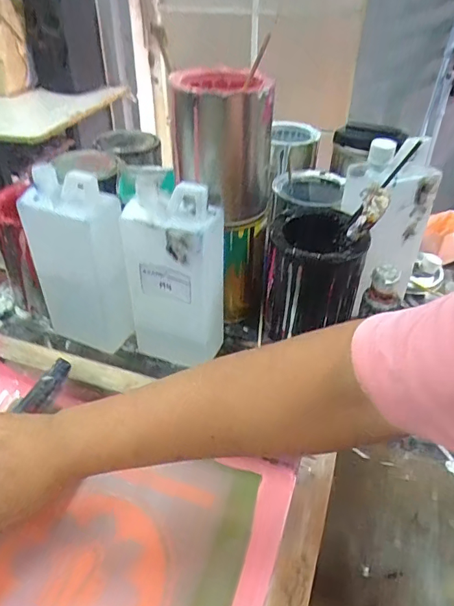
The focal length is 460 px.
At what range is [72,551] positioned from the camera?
0.389m

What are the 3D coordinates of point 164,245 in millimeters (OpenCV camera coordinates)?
(-62, -57, 460)

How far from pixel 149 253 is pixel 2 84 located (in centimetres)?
170.8

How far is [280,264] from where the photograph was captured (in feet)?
1.656

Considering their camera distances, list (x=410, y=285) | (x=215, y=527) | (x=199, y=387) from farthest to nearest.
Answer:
1. (x=410, y=285)
2. (x=215, y=527)
3. (x=199, y=387)

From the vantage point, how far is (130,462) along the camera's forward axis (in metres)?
0.342

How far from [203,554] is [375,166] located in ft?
1.369

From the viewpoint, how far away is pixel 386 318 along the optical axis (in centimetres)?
31.0

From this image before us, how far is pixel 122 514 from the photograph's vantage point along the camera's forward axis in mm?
407

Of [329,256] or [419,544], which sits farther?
[329,256]

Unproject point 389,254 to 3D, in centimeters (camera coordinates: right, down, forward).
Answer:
(21.5, -6.4, 61.2)

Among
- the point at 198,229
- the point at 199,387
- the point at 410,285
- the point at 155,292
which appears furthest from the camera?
the point at 410,285

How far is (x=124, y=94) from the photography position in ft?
6.319

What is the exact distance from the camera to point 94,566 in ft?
1.241

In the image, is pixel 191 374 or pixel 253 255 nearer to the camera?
pixel 191 374

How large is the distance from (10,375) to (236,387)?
0.330 metres

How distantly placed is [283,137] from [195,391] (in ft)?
2.008

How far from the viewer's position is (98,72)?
6.071ft

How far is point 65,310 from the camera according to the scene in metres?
0.574

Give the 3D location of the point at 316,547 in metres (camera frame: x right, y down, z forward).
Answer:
(0.070, 0.190, 0.359)

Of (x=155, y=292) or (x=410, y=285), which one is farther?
(x=410, y=285)

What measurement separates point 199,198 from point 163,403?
206 mm

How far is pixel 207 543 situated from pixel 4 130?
1.439 meters
